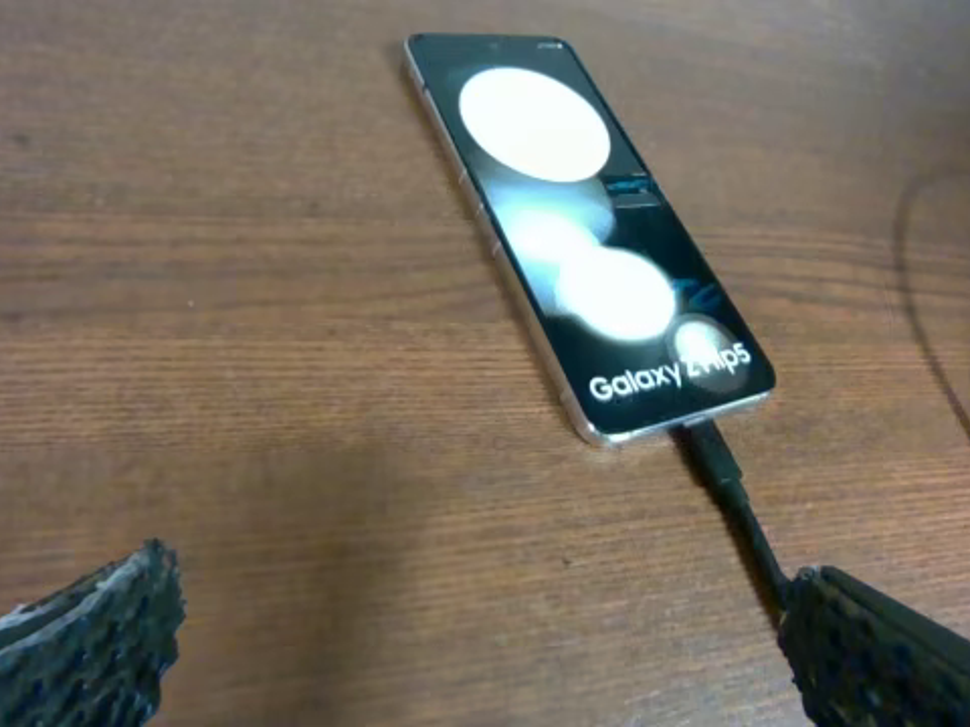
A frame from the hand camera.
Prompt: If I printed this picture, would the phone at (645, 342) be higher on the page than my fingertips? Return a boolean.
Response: True

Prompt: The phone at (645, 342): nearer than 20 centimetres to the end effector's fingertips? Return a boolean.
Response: True

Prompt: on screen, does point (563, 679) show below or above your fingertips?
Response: Below

